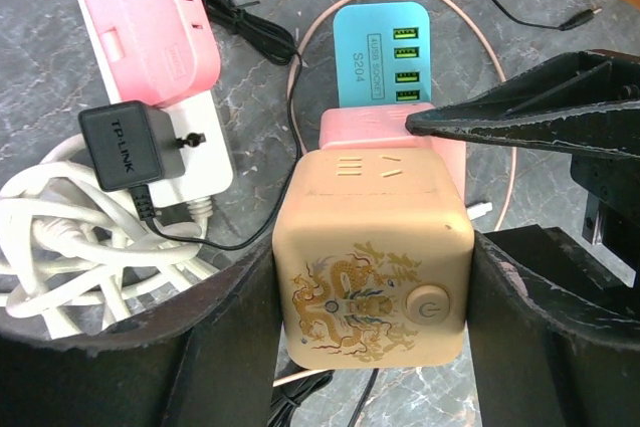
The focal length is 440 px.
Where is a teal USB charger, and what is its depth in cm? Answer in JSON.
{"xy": [381, 30], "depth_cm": 20.8}
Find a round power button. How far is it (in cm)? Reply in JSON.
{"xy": [428, 301], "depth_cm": 12.8}
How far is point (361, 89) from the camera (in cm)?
21.7
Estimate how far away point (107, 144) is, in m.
0.177
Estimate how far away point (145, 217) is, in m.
0.188
